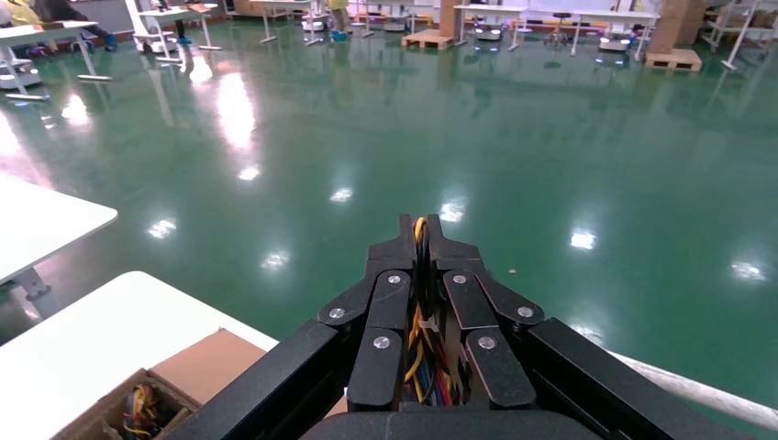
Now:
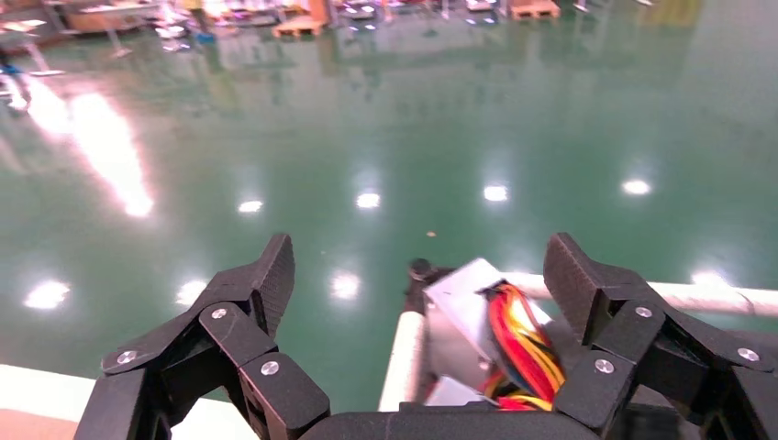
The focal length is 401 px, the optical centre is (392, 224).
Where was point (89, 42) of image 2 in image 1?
[243, 24]
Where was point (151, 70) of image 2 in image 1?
[287, 56]
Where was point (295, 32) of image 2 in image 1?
[422, 44]
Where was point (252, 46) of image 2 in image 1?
[379, 49]
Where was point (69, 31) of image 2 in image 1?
[231, 12]
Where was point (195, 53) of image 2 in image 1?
[328, 48]
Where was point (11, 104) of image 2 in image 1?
[179, 70]
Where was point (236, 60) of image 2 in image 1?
[361, 59]
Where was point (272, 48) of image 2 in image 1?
[395, 54]
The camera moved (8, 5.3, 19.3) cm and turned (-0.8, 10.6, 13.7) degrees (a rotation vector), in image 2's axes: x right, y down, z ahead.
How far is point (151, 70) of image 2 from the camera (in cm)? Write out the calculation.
Match in image 1: (287, 56)
Lens distortion: small
Corrected for the turn = (287, 56) rotated by (0.8, -10.6, -13.7) degrees = (160, 77)
Disparity in x = 160 - 151 = 9 px, too small to triangulate
Depth ≈ 512.5 cm
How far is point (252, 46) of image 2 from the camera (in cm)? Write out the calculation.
Match in image 1: (379, 49)
Lens distortion: small
Corrected for the turn = (379, 49) rotated by (0.8, -10.6, -13.7) degrees = (260, 54)
Disparity in x = 260 - 252 = 8 px, too small to triangulate
Depth ≈ 599.9 cm
